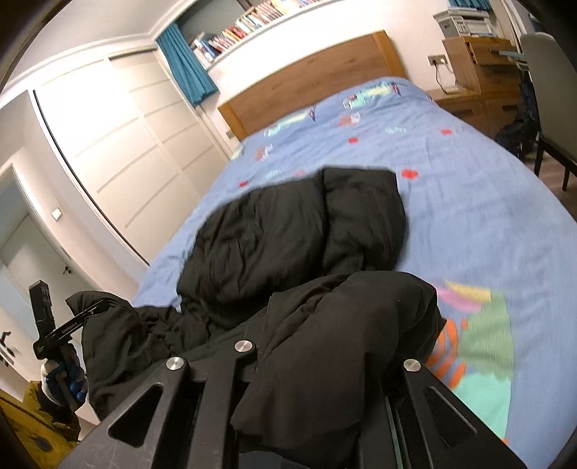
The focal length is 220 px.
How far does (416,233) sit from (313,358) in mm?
329

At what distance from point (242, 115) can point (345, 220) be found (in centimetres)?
184.0

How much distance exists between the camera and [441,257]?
268 millimetres

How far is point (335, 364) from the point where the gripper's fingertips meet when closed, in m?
0.067

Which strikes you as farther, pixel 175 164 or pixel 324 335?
pixel 175 164

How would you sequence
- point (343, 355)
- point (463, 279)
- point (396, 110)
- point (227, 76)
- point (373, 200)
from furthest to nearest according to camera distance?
1. point (227, 76)
2. point (396, 110)
3. point (373, 200)
4. point (463, 279)
5. point (343, 355)

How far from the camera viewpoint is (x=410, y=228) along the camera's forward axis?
1.109ft

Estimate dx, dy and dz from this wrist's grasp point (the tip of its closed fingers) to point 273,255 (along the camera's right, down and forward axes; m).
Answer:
(-0.025, -0.024, 0.158)

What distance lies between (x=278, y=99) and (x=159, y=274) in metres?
1.571

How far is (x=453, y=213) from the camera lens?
305 mm

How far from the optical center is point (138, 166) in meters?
1.179

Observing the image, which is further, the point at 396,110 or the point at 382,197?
the point at 396,110

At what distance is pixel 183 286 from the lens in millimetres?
451

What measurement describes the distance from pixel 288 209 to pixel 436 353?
28.9 centimetres

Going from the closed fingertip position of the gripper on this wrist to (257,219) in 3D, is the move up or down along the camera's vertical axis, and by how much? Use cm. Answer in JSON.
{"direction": "up", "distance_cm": 7.9}

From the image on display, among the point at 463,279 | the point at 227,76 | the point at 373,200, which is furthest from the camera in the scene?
the point at 227,76

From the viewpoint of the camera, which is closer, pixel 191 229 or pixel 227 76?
pixel 191 229

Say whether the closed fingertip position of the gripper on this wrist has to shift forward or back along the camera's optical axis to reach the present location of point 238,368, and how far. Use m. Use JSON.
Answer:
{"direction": "back", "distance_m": 0.058}

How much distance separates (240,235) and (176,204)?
1.373 metres

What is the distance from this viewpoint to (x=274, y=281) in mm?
266

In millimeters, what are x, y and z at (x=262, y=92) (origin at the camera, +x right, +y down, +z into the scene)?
(-244, -1258, 1510)

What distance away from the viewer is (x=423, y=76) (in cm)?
110.1

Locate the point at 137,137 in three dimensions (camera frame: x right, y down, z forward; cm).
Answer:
(-111.2, -77.9, 117.3)

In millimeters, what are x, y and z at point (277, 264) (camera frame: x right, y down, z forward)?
(-18, 24, 273)

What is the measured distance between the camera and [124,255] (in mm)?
1105

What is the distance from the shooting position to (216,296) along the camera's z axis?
0.294 meters

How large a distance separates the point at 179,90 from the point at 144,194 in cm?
120.1
